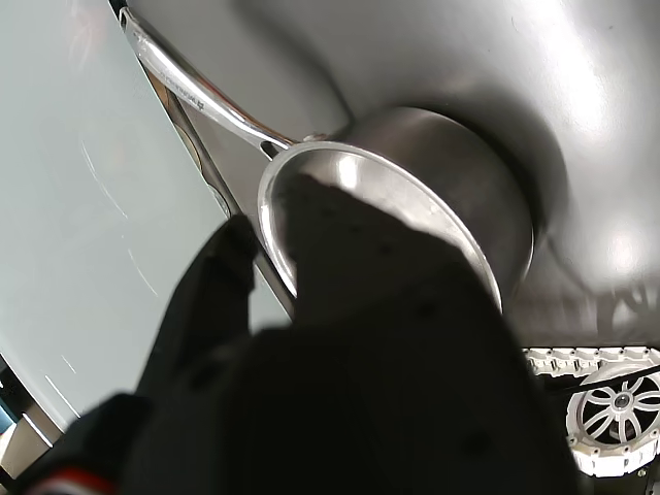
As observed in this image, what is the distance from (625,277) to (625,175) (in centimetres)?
8.6

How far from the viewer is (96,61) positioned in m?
0.480

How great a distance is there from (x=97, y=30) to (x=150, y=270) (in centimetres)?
34.1

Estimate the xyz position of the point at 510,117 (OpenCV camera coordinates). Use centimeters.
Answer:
(13.2, -9.2, 27.2)

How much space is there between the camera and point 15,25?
14.77 inches

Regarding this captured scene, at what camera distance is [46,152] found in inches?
17.66

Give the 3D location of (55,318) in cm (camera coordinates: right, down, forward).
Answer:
(-31.7, 8.2, 45.0)

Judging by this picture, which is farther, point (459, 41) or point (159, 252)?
point (159, 252)

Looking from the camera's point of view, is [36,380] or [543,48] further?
[36,380]

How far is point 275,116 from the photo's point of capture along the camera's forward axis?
0.428 m

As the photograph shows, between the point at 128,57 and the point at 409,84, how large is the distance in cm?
41.0

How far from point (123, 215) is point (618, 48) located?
0.544 meters

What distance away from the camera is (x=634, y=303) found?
275 millimetres

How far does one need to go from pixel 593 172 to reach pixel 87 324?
541 millimetres

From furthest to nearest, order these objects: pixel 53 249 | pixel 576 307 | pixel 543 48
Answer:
pixel 53 249 > pixel 576 307 > pixel 543 48

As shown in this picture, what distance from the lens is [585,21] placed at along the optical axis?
0.634 feet

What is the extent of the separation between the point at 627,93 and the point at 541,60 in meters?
0.062

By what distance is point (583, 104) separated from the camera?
22.9cm

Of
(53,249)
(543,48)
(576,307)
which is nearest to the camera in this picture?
(543,48)

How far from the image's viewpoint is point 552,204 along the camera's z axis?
0.288m

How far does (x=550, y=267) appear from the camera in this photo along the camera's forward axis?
12.55 inches

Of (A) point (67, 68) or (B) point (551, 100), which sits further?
(A) point (67, 68)

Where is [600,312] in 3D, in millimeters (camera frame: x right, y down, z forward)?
(234, 52, 304)
